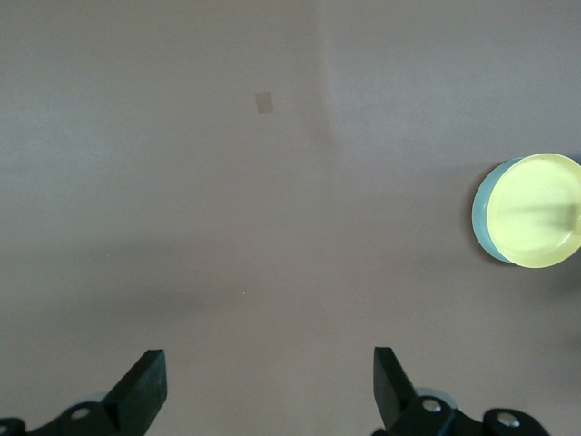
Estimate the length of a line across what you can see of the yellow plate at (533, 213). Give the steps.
Physical size ≈ 18.6 cm
Edge pixels: (533, 155), (533, 267)
Size in the image = 267 - 155 = 112 px
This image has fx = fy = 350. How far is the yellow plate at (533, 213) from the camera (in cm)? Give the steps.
Depth = focal length × physical size / size in the image = 350 × 18.6 / 112 = 58.1 cm
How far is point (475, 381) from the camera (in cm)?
63.6
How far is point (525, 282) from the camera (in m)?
0.61
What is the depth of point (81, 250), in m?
0.55
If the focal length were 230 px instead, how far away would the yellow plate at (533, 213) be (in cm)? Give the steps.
Depth = focal length × physical size / size in the image = 230 × 18.6 / 112 = 38.2 cm
